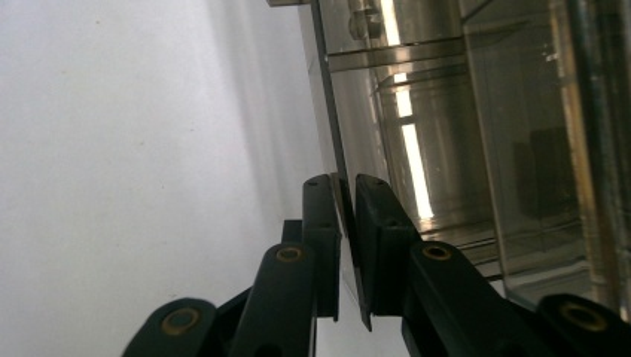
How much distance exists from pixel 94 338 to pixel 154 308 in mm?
30

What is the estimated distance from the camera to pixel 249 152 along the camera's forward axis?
0.489 ft

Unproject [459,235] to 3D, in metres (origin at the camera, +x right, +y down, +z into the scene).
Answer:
(0.074, 0.029, 0.164)

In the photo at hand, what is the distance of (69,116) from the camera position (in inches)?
5.54

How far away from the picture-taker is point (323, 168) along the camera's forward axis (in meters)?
0.153

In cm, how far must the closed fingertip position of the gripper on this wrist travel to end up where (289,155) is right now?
4.8

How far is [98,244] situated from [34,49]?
0.089 meters

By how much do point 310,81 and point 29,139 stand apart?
0.126m

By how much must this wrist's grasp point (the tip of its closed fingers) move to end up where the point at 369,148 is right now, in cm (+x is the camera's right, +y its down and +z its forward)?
(1.8, -2.4, 4.6)

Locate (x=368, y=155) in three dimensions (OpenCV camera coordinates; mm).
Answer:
(27, -12, 158)

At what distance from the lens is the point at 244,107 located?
0.485 ft

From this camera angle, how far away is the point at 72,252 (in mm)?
144

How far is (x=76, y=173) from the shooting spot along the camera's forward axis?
0.467 ft

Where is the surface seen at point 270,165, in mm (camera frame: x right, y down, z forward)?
(-20, -6, 150)

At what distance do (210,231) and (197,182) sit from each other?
0.023m

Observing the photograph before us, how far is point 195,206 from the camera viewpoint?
14.8 centimetres

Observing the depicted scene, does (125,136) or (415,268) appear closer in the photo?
(415,268)

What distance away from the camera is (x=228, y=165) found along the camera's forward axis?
149mm

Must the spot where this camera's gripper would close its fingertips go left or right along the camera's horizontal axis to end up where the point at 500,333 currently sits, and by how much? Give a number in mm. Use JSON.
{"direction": "right", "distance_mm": 20}

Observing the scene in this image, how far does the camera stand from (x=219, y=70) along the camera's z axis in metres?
0.146

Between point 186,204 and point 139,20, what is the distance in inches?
3.32

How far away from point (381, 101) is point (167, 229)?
11.7 centimetres

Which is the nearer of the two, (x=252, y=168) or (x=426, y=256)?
(x=426, y=256)

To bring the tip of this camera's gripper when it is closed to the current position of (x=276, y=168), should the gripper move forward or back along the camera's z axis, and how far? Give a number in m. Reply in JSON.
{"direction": "forward", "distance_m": 0.038}
